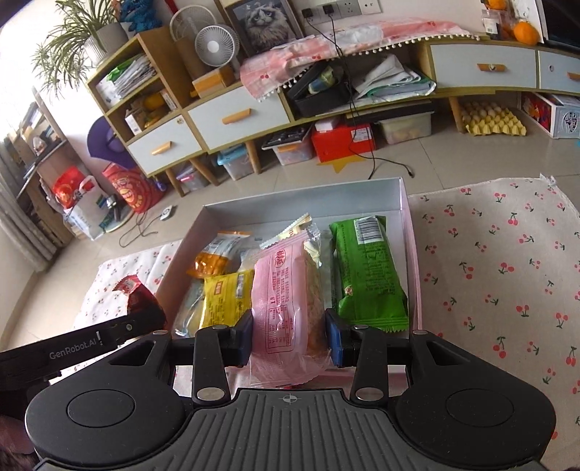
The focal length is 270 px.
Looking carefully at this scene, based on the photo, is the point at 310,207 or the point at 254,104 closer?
the point at 310,207

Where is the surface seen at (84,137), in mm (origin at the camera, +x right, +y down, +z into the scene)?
(-1344, -729, 1267)

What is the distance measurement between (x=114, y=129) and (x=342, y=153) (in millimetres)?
1020

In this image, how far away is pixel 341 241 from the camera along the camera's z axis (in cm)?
22.4

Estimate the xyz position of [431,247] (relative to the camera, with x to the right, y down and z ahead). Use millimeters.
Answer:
(135, -2, 236)

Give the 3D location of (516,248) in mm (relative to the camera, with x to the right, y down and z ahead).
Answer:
(217, -1, 195)

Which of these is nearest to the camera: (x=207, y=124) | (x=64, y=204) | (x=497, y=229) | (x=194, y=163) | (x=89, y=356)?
(x=89, y=356)

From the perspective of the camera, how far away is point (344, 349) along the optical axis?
0.09m

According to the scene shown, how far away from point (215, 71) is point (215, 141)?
0.949 ft

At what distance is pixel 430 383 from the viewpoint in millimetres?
55

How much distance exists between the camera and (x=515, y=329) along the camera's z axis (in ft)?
0.51

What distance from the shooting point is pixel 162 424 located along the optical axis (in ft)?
0.14

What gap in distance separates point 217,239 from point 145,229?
111.9 centimetres

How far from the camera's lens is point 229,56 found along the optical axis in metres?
0.82

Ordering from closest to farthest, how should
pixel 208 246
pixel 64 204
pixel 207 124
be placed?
pixel 208 246 → pixel 207 124 → pixel 64 204

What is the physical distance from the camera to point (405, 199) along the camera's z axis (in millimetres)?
233

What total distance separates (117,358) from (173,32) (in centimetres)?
126.9

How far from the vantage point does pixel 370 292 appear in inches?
7.36

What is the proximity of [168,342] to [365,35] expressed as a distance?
0.97m

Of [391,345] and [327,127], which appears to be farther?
[327,127]

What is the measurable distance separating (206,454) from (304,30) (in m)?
1.20

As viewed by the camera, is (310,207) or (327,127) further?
(327,127)

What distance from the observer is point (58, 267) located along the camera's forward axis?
1578 millimetres
